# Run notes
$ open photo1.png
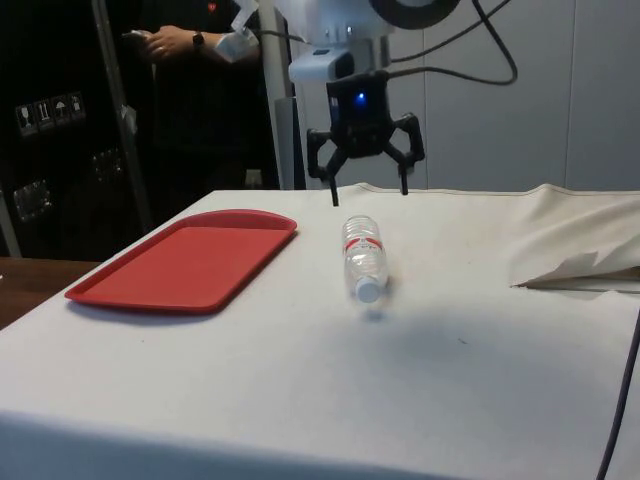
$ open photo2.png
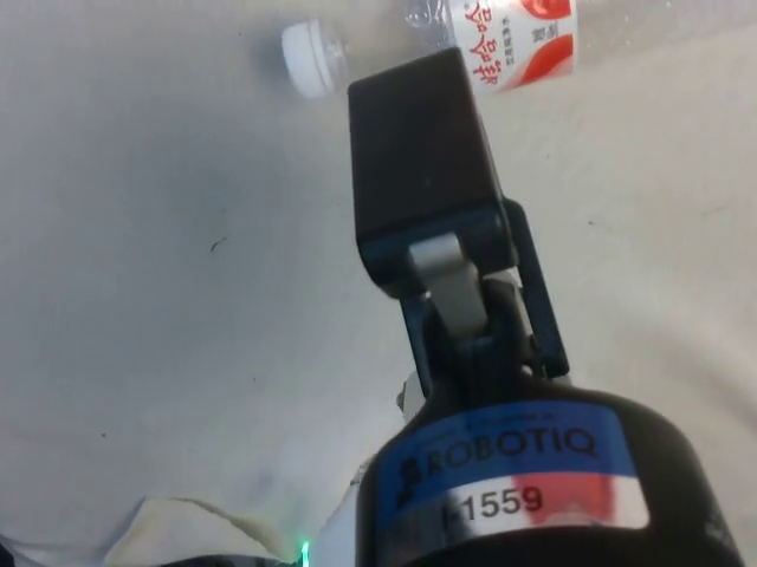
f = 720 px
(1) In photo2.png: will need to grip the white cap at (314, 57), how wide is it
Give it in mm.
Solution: 18
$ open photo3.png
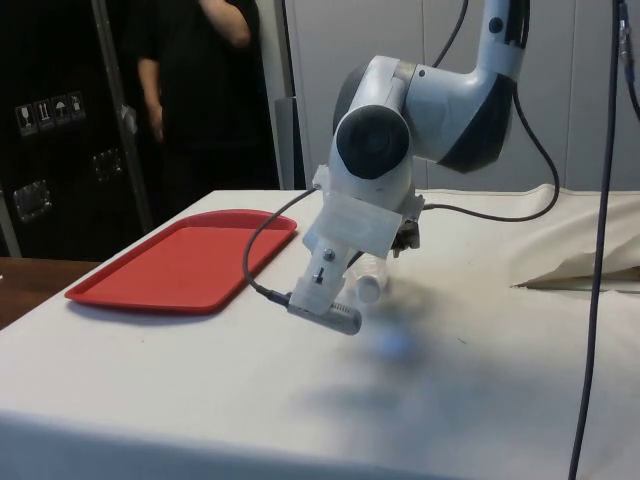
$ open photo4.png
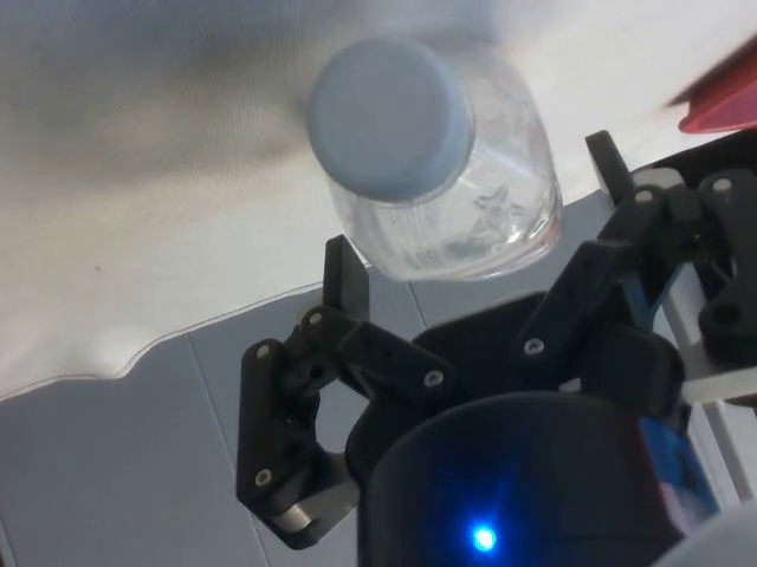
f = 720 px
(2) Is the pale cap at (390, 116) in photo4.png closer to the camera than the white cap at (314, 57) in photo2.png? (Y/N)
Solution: Y
